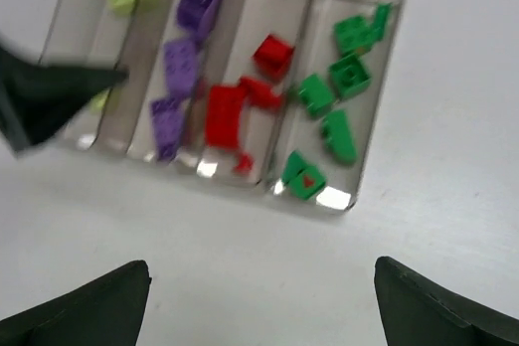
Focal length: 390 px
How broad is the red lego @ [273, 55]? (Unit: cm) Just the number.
3.4
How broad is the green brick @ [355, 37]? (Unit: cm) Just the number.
3.7
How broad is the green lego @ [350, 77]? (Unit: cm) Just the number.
3.5
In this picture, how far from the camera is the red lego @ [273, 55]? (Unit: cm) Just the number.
36.9
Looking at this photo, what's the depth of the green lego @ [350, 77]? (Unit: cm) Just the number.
37.7
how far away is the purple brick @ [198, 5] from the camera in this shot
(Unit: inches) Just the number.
14.7
